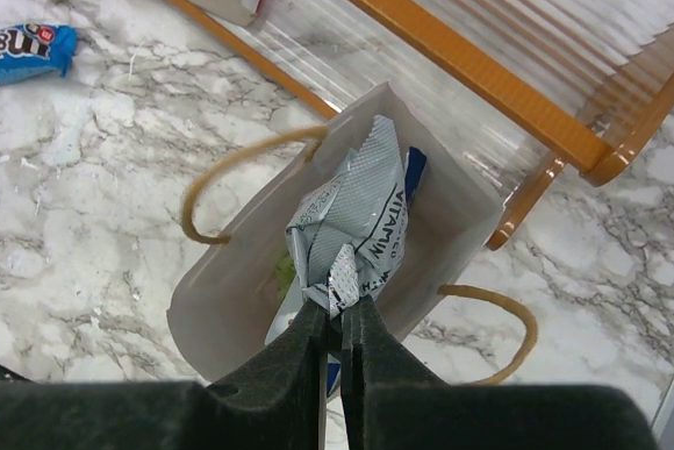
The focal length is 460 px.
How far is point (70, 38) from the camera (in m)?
0.416
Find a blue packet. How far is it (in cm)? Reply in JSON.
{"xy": [24, 51], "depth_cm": 38.8}
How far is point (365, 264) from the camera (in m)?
0.132
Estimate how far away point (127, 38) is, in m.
0.426
